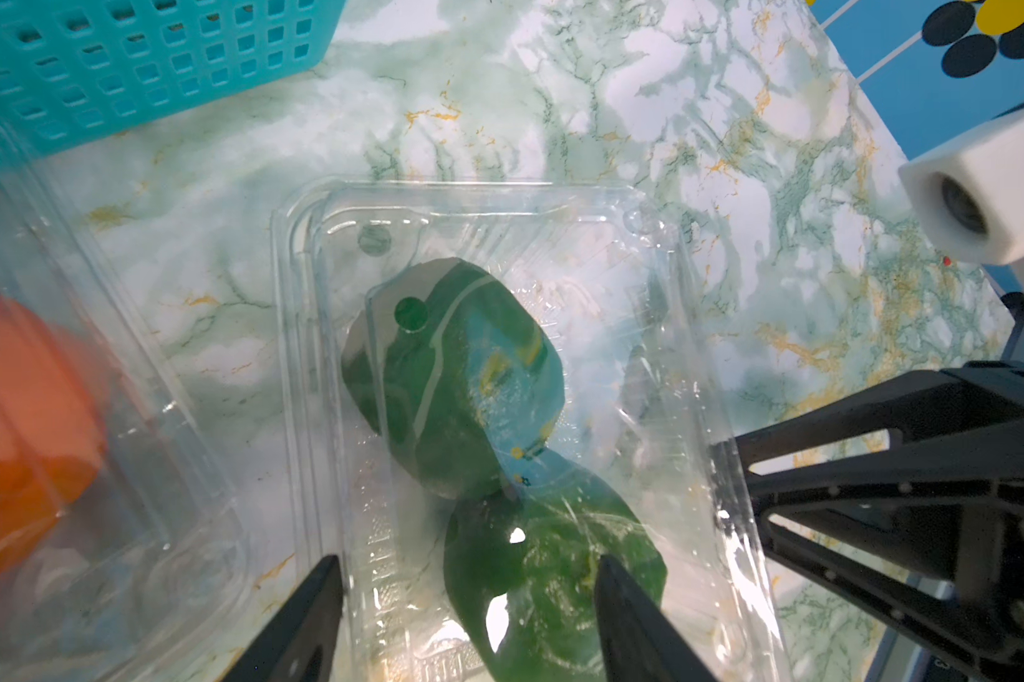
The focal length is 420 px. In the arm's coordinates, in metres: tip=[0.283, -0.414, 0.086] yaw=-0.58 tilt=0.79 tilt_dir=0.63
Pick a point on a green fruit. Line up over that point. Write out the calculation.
Green fruit: pixel (526, 543)
Going straight down, the gripper lands at: (398, 529)
Gap right in the picture: about 0.028 m
Gap up in the picture: about 0.001 m
Picture right, in the arm's axes = (cos(yaw), sin(yaw)) = (cos(-0.58), sin(-0.58)) = (0.836, -0.548)
Picture up, in the arm's axes = (-sin(yaw), cos(yaw)) = (0.548, 0.836)
Move = gap right * picture right + gap up * picture up = 0.028 * (0.836, -0.548) + 0.001 * (0.548, 0.836) = (0.024, -0.015) m
Goal = tip + move = (0.283, -0.414) + (0.024, -0.015) = (0.307, -0.429) m
Distance to move = sqrt(0.024^2 + (-0.015)^2) = 0.028 m
Already lined up (within 0.02 m)? 0.028 >= 0.02, so no
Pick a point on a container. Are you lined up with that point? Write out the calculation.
Container: pixel (580, 247)
Going straight down, the gripper lands at: (398, 529)
Gap right in the picture: about 0.088 m
Gap up in the picture: about 0.122 m
Picture right, in the arm's axes = (cos(yaw), sin(yaw)) = (cos(-0.58), sin(-0.58)) = (0.836, -0.548)
Picture up, in the arm's axes = (-sin(yaw), cos(yaw)) = (0.548, 0.836)
Move = gap right * picture right + gap up * picture up = 0.088 * (0.836, -0.548) + 0.122 * (0.548, 0.836) = (0.140, 0.054) m
Goal = tip + move = (0.283, -0.414) + (0.140, 0.054) = (0.423, -0.360) m
Distance to move = sqrt(0.140^2 + 0.054^2) = 0.150 m
Lined up (within 0.02 m)? 0.150 >= 0.02, so no
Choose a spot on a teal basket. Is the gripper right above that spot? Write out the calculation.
Teal basket: pixel (82, 63)
Going straight down, the gripper lands at: (398, 529)
Gap right in the picture: about -0.103 m
Gap up in the picture: about 0.123 m
Picture right, in the arm's axes = (cos(yaw), sin(yaw)) = (cos(-0.58), sin(-0.58)) = (0.836, -0.548)
Picture up, in the arm's axes = (-sin(yaw), cos(yaw)) = (0.548, 0.836)
Move = gap right * picture right + gap up * picture up = -0.103 * (0.836, -0.548) + 0.123 * (0.548, 0.836) = (-0.019, 0.159) m
Goal = tip + move = (0.283, -0.414) + (-0.019, 0.159) = (0.264, -0.255) m
Distance to move = sqrt((-0.019)^2 + 0.159^2) = 0.160 m
Lined up (within 0.02 m)? 0.160 >= 0.02, so no
